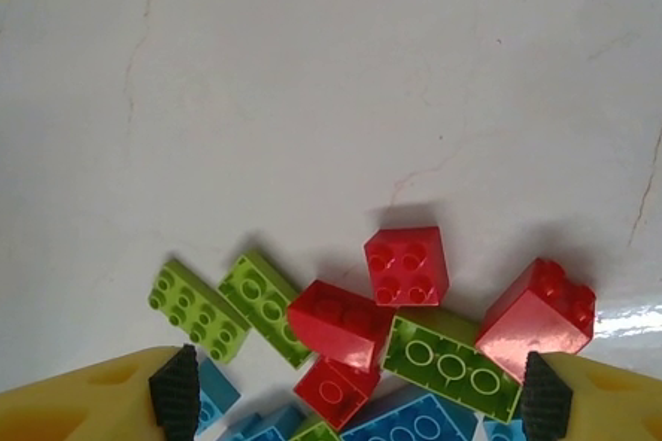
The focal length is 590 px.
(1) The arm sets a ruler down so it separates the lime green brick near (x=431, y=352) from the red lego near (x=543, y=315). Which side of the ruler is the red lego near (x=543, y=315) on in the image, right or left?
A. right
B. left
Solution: A
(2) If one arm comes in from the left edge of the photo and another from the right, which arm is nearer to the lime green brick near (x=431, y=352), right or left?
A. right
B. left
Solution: A
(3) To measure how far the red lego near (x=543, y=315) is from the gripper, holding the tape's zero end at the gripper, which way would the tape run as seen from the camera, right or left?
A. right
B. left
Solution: A
